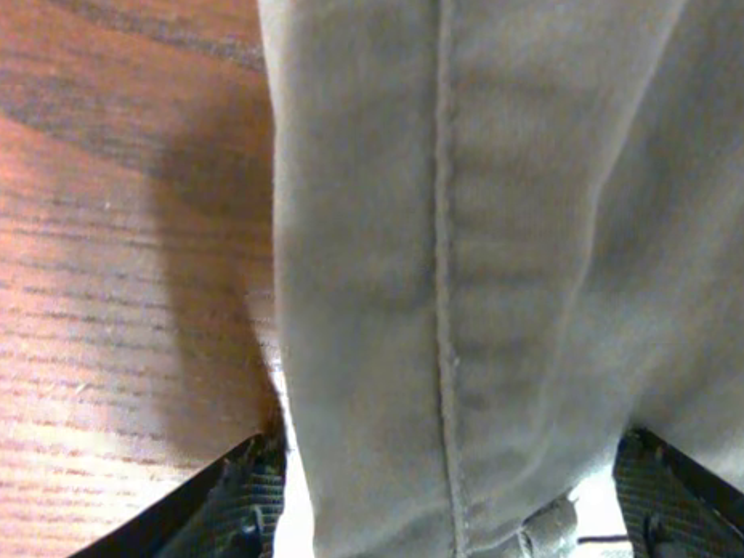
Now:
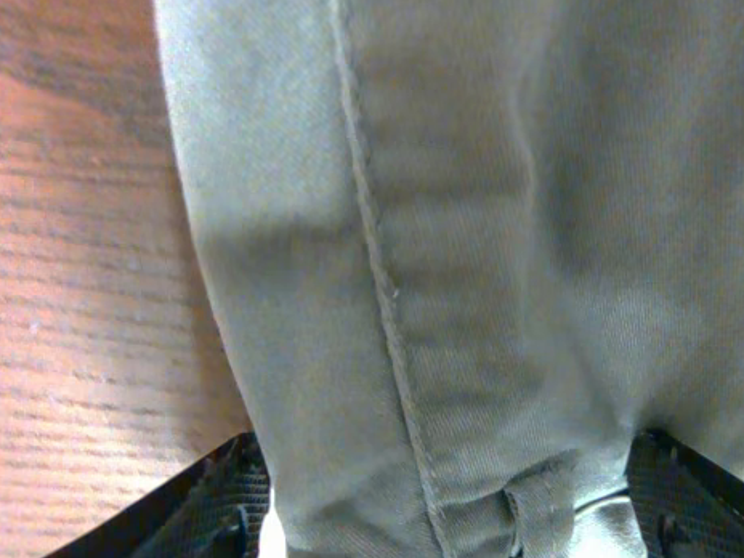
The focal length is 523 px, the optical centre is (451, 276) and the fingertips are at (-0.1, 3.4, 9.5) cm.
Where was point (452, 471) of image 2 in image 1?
[482, 520]
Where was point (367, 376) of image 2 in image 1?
[419, 436]
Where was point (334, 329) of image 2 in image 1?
[393, 390]
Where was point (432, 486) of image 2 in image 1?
[464, 537]
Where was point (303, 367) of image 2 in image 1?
[359, 423]
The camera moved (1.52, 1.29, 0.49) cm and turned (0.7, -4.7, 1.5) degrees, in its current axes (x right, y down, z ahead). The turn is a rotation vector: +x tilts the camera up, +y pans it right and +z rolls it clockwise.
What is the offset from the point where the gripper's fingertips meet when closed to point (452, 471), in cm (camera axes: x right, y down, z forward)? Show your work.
Match in image 1: (482, 520)
Lens distortion: small
Without the rotation = (482, 520) rotated by (-0.7, 4.7, -1.5) degrees = (532, 529)
Shift in x = 532 − 452 = 80 px
Pixels from centre = 532 − 451 = 81 px
Depth = (focal length × move right − pixels from centre × move ahead) ÷ shift = (523 × 1.52 − 81 × 0.49) ÷ 80 = (794.96 − 39.69) ÷ 80 = 755.27 ÷ 80 = 9.4 cm
Right of the camera = (x − centre x) × depth ÷ focal length = (452 − 451) × 9.4 ÷ 523 = 0.0 cm
Down from the camera = (y − centre y) × depth ÷ focal length = (471 − 276) × 9.4 ÷ 523 = 3.5 cm
Offset = (right, down, depth) − fingertips = (0.0, 3.5, 9.4) − (-0.1, 3.4, 9.5) = (0.1, 0.1, -0.1) cm
Between the fingers? yes
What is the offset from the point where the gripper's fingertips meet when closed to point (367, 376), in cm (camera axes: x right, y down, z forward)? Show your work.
Match in image 1: (419, 436)
Lens distortion: small
Without the rotation = (419, 436) rotated by (-0.7, 4.7, -1.5) degrees = (466, 443)
Shift in x = 466 − 367 = 99 px
Pixels from centre = 466 − 451 = 15 px
Depth = (focal length × move right − pixels from centre × move ahead) ÷ shift = (523 × 1.52 − 15 × 0.49) ÷ 99 = (794.96 − 7.35) ÷ 99 = 787.61 ÷ 99 = 8.0 cm
Right of the camera = (x − centre x) × depth ÷ focal length = (367 − 451) × 8.0 ÷ 523 = -1.3 cm
Down from the camera = (y − centre y) × depth ÷ focal length = (376 − 276) × 8.0 ÷ 523 = 1.5 cm
Offset = (right, down, depth) − fingertips = (-1.3, 1.5, 8.0) − (-0.1, 3.4, 9.5) = (-1.2, -1.9, -1.5) cm
Between the fingers? no
